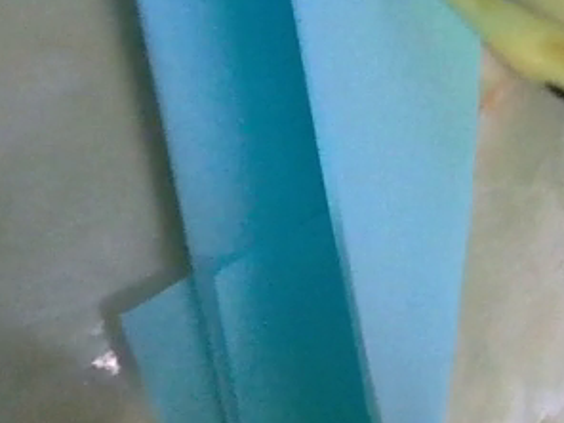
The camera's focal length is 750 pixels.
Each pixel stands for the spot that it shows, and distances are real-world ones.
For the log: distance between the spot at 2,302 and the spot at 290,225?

1.0 in

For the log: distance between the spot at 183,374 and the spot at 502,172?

2.2 in

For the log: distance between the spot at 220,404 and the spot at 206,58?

1.2 in

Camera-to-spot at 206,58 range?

2.5 in

